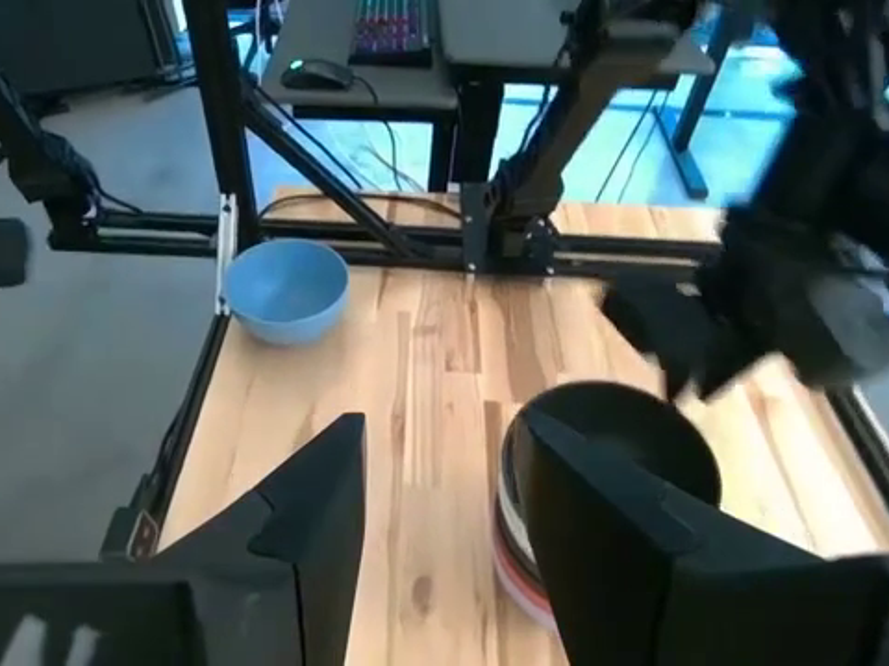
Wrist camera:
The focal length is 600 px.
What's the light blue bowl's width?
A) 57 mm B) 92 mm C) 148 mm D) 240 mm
C
